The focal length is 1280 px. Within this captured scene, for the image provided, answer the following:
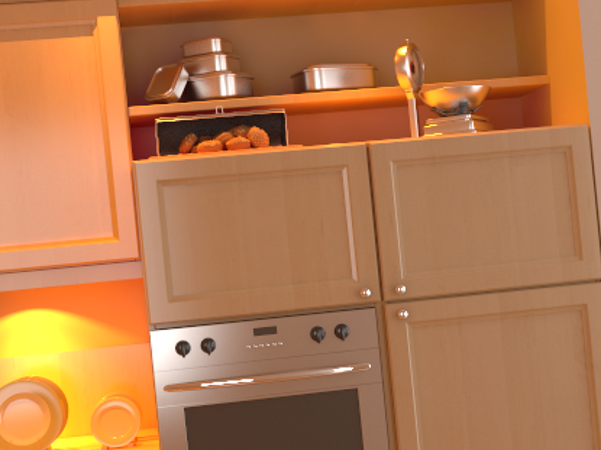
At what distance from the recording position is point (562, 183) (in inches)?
133

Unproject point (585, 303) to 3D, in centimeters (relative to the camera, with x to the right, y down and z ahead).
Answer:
(75, 21, 335)

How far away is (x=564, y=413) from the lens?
3346mm

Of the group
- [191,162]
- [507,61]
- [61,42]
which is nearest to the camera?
[191,162]

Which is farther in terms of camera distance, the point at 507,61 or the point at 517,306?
the point at 507,61

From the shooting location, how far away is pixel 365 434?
3.28 meters

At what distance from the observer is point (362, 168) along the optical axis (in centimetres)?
330

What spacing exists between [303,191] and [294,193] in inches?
0.9

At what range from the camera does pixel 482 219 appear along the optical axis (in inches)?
132

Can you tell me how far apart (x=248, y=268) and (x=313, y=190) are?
0.26 meters

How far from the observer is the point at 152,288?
323 cm

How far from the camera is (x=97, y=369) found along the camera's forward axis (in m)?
3.80

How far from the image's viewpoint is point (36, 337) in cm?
378

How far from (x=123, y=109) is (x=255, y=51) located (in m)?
0.55

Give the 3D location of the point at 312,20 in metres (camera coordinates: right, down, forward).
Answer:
(0.04, -0.62, 3.91)

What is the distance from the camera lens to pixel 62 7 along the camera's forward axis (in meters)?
3.50

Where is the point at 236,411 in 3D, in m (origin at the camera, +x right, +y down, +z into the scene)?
(-0.16, 0.47, 3.25)

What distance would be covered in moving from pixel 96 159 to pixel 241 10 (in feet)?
2.09

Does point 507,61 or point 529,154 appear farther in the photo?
point 507,61

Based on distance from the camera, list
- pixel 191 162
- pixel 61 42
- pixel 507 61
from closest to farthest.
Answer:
pixel 191 162 < pixel 61 42 < pixel 507 61

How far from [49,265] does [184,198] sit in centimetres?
47

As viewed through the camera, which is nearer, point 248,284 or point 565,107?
point 248,284

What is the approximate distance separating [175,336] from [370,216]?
0.58 meters
